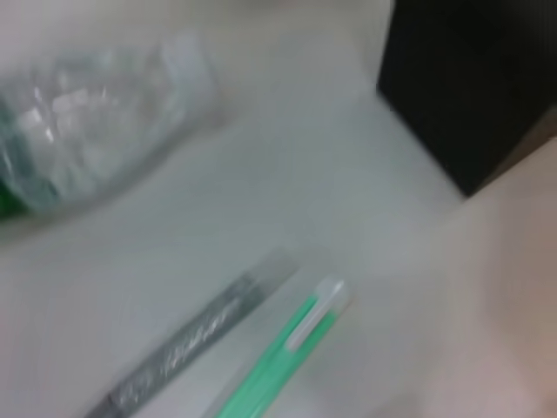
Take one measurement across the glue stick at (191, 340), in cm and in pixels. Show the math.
True size: about 1.5 cm
Opposite edges: (180, 328), (202, 353)
Size in the image = sqrt((202 - 180)^2 + (353 - 328)^2) = 33 px
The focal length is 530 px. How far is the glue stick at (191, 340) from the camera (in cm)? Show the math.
Depth = focal length * true size / size in the image = 530 * 1.5 / 33 = 24.1 cm
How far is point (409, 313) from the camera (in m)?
0.23
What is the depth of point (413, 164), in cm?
25.2
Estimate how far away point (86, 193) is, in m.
0.26
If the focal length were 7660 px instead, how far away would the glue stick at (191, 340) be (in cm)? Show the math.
Depth = focal length * true size / size in the image = 7660 * 1.5 / 33 = 348.2 cm
